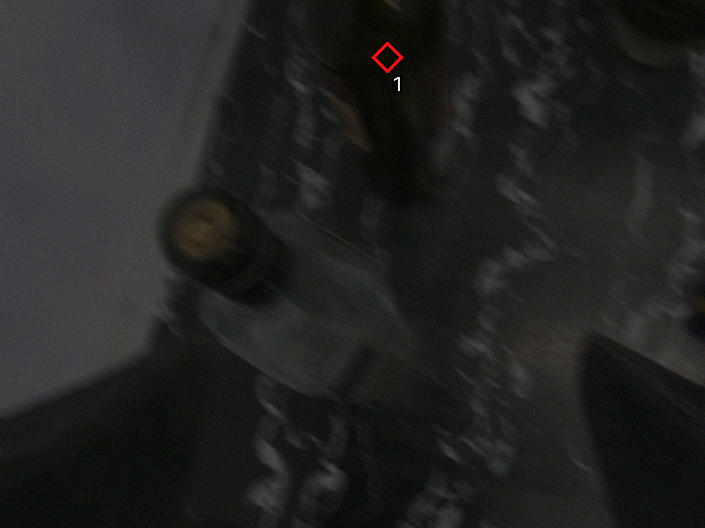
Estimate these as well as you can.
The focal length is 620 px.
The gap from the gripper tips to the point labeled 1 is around 19.8 cm.
